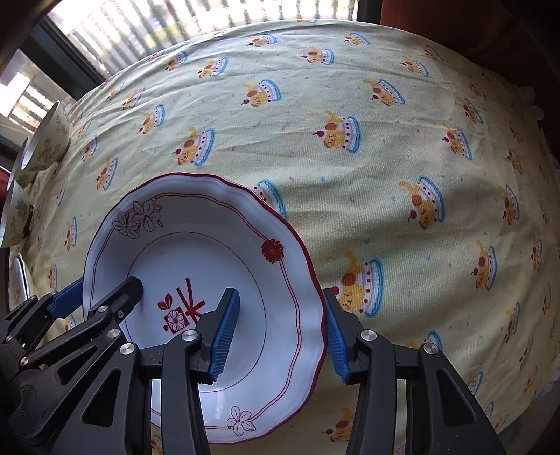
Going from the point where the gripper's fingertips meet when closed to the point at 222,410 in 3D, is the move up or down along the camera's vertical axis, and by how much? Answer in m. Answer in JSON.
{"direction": "down", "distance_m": 0.071}

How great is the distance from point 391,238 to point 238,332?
11.4cm

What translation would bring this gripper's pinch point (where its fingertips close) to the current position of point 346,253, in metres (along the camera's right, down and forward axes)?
(0.041, -0.028, 0.000)

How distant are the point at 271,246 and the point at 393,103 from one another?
0.557 ft

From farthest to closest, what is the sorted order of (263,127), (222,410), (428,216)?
(263,127)
(428,216)
(222,410)

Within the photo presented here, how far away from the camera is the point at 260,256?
0.382 ft

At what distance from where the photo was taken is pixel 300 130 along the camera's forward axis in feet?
0.491

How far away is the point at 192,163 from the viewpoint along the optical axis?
6.11 inches

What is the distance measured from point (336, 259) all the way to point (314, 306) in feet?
0.133

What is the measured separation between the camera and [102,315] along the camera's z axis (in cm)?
8.0

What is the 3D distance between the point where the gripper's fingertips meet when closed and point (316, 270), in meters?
0.029

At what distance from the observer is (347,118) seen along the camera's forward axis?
147 millimetres

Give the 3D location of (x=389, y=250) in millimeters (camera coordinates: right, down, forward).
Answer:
(72, 6, 126)

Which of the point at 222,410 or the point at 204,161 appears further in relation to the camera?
the point at 204,161

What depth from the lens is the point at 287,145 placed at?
0.487 feet

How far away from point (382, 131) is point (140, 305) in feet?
0.756

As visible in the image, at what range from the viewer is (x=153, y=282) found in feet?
0.441

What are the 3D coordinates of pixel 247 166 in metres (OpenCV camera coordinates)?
(-0.022, -0.053, 0.149)

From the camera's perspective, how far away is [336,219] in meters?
0.133

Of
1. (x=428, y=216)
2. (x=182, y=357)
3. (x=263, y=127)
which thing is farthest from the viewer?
(x=263, y=127)

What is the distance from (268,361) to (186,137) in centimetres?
18.3

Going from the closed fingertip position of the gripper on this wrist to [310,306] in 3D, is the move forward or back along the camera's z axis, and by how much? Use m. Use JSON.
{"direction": "back", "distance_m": 0.029}

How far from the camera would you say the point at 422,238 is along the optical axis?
0.403ft

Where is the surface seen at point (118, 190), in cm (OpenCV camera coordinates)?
(-15.4, -4.7, 16.3)

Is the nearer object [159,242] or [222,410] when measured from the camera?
[222,410]

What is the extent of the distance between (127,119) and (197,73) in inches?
3.91
